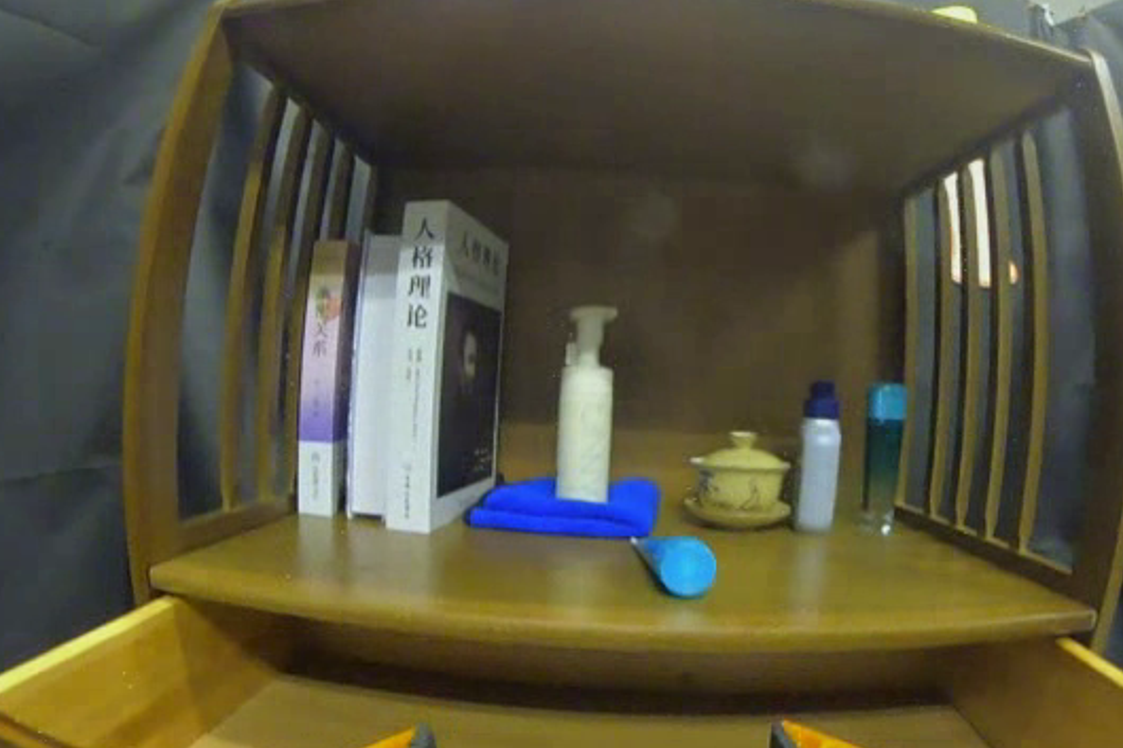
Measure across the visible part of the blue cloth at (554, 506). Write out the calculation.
True span: about 13.4 cm
Edges: (477, 505), (658, 509)
Span in pixels = sqrt((658 - 477)^2 + (509 - 505)^2) = 181 px
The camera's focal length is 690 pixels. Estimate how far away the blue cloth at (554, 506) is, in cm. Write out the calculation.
Depth = focal length * true span / span in pixels = 690 * 13.4 / 181 = 51.1 cm
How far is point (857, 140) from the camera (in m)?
0.500
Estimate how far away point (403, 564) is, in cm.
38.4
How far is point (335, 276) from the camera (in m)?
0.482
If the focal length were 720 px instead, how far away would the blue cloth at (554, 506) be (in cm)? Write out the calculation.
Depth = focal length * true span / span in pixels = 720 * 13.4 / 181 = 53.3 cm
